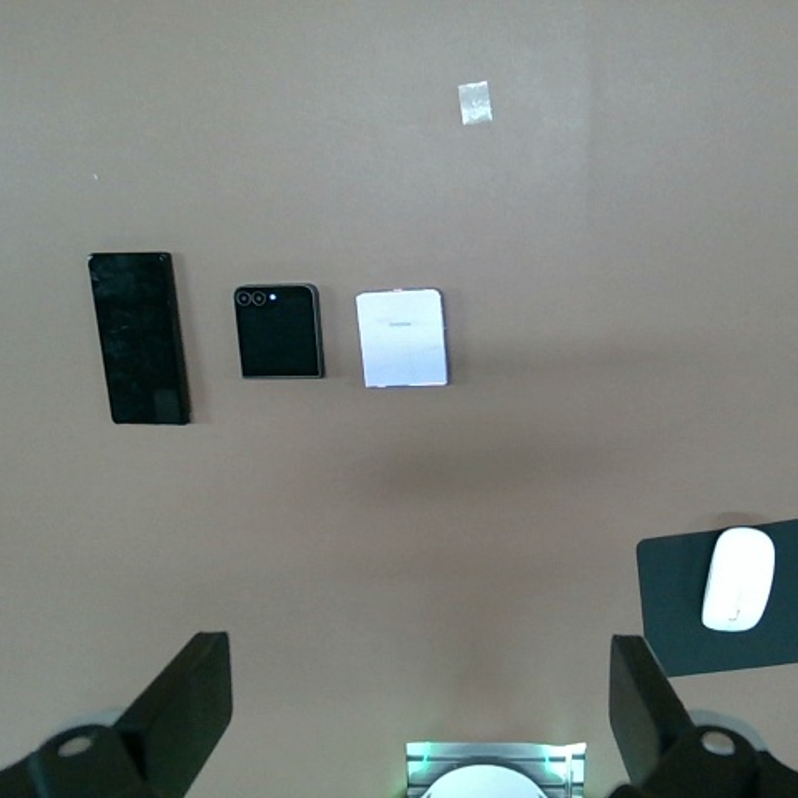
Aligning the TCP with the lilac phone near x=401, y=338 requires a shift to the left.
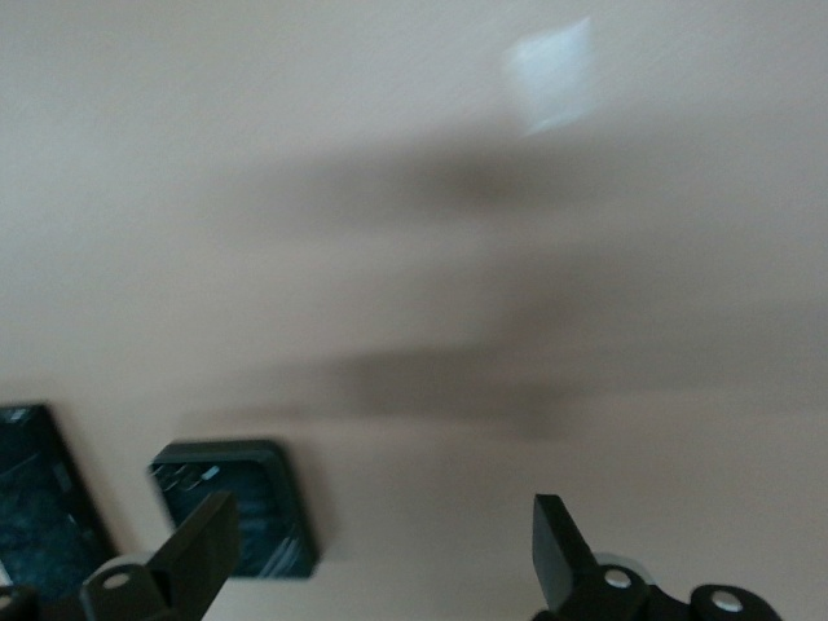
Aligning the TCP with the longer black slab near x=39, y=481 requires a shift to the left.
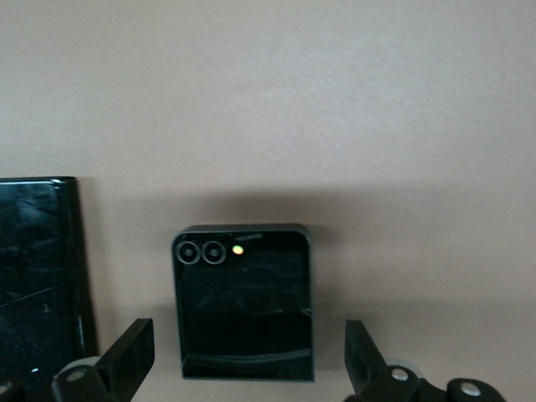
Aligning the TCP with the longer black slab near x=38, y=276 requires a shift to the left.
